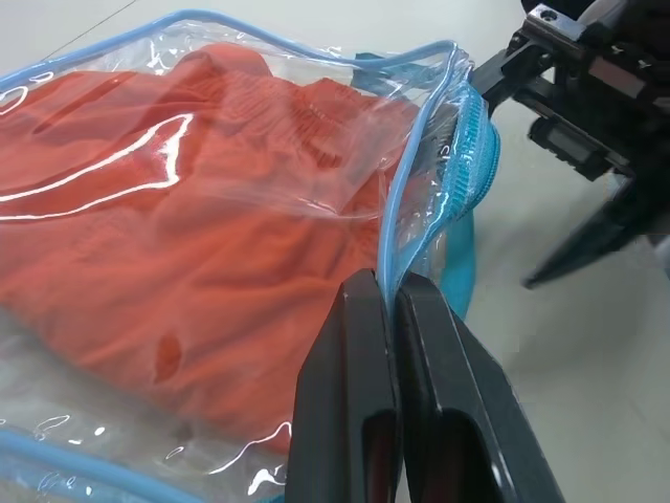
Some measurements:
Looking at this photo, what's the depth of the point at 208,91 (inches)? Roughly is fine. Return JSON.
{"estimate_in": 7}
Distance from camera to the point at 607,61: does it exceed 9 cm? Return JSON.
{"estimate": true}
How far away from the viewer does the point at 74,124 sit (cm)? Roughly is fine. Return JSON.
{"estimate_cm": 16}
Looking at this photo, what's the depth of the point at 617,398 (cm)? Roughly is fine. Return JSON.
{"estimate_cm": 17}
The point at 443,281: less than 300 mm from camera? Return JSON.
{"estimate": true}
